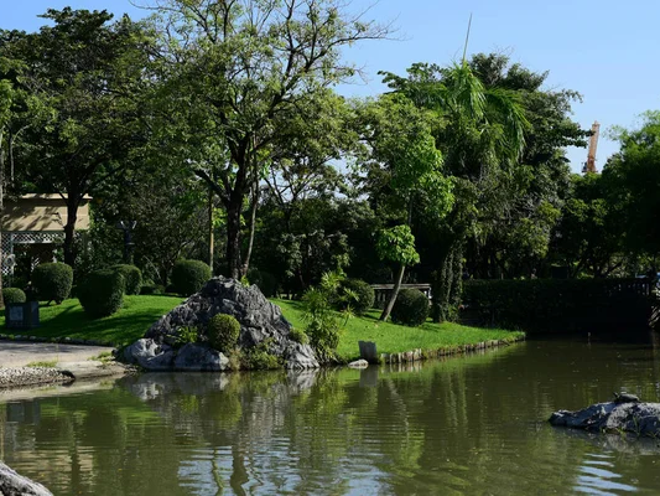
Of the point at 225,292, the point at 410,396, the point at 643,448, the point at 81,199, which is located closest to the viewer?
the point at 643,448

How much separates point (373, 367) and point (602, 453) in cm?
1202

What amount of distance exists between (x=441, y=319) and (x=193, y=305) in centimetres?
1208

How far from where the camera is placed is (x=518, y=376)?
21.3 m

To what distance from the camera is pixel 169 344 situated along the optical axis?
2315 cm

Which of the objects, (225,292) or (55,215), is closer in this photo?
(225,292)

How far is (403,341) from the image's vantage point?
27283mm

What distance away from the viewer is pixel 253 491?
10.00 meters

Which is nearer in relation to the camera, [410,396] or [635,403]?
[635,403]

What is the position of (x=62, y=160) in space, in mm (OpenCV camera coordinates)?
(-9828, -3208, 37167)

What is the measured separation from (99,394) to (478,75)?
2896cm

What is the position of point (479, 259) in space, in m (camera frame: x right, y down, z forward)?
(6.47, 0.51, 43.95)

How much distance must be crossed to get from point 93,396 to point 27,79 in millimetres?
19089

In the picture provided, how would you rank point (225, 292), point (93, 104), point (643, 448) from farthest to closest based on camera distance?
point (93, 104) → point (225, 292) → point (643, 448)

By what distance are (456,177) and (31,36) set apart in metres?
18.1

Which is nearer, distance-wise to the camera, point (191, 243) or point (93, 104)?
point (93, 104)

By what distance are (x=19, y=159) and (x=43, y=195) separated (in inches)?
255

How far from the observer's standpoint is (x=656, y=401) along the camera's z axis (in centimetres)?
1677

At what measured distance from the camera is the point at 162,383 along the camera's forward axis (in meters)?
20.1

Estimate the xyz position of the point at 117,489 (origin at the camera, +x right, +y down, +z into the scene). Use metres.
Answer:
(-2.14, 2.42, 10.17)

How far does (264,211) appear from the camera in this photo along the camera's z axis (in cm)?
3491

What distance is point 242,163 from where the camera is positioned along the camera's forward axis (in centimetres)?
2720

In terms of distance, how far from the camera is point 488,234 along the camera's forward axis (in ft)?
127
